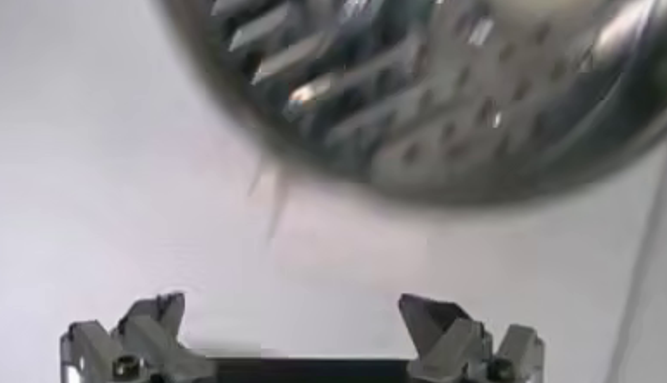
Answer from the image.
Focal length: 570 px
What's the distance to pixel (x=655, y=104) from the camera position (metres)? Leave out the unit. 0.295
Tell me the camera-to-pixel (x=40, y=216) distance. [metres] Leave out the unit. 0.442
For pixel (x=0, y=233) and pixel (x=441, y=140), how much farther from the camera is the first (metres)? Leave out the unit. 0.096
